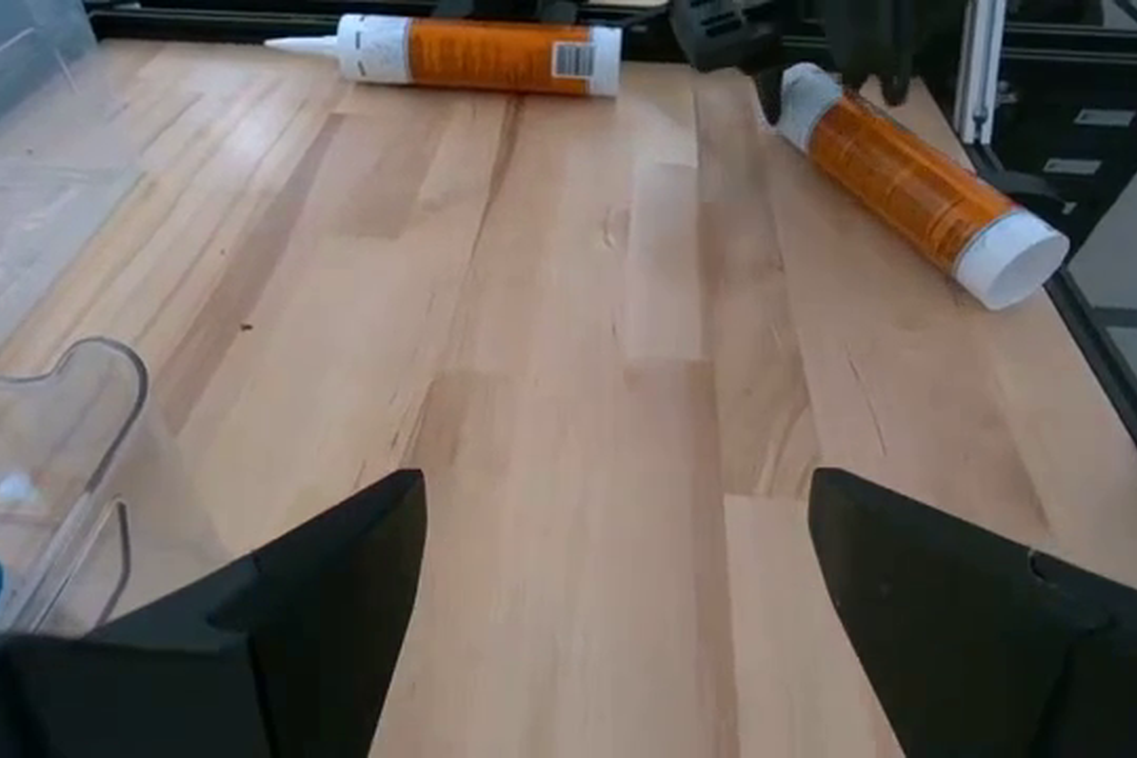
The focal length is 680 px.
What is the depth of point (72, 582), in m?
0.27
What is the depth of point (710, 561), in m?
0.28
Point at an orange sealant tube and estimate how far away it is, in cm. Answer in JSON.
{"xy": [988, 243], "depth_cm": 35.6}
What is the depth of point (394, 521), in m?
0.09
